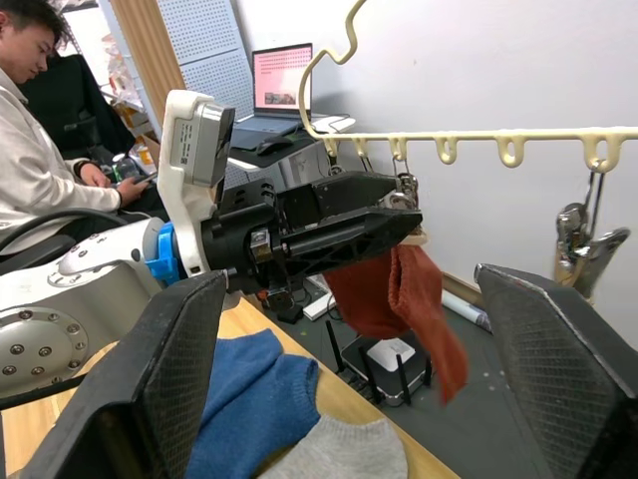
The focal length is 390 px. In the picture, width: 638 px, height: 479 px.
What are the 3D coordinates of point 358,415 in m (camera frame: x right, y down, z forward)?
(0.038, 0.176, 0.380)

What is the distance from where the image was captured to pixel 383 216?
0.634 feet

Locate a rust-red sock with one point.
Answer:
(398, 300)

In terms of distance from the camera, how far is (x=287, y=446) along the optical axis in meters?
0.373

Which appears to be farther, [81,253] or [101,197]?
[101,197]

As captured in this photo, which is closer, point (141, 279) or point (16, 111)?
point (141, 279)

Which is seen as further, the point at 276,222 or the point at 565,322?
the point at 276,222

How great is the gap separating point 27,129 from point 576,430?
123.8 centimetres

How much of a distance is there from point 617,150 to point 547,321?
111 millimetres

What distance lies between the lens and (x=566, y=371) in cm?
6.9

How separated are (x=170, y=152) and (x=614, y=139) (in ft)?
0.613

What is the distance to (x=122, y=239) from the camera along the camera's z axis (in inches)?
8.59

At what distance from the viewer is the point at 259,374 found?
1.458 ft

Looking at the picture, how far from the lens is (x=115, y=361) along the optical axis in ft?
0.212

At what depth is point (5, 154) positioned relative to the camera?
922 mm

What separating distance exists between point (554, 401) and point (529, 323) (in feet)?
0.050

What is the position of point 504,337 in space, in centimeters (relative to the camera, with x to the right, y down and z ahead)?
(4.5, 2.4, 9.3)

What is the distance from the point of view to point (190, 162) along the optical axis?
190 millimetres
